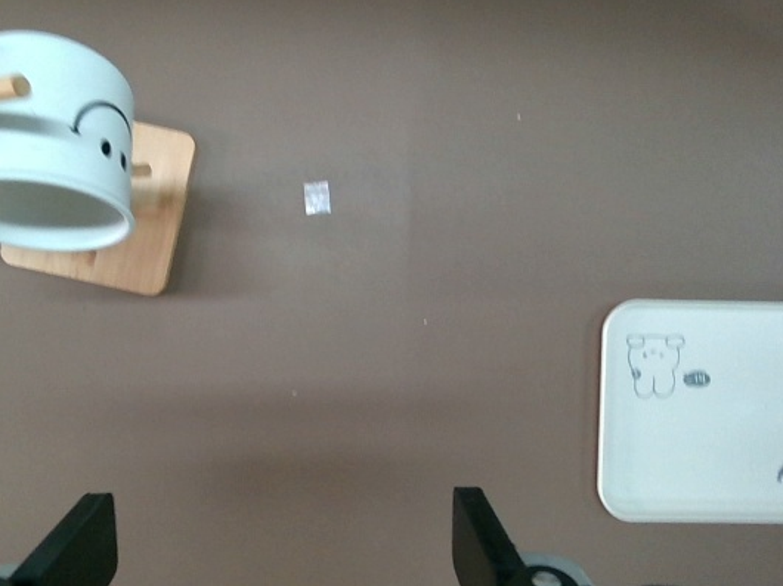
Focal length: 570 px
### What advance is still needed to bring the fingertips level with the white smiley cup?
Approx. 11.1 cm

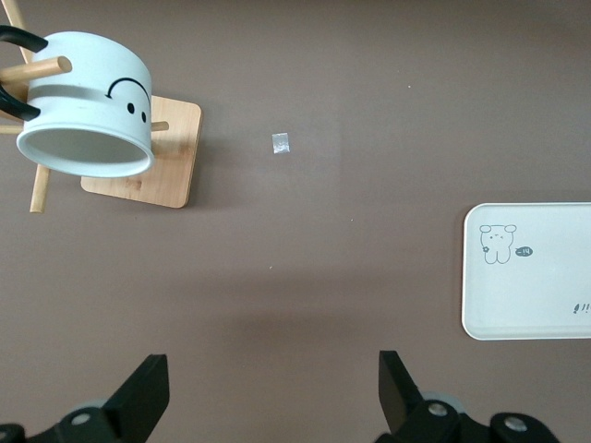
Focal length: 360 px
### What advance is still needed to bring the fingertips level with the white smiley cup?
Approx. 10.4 cm

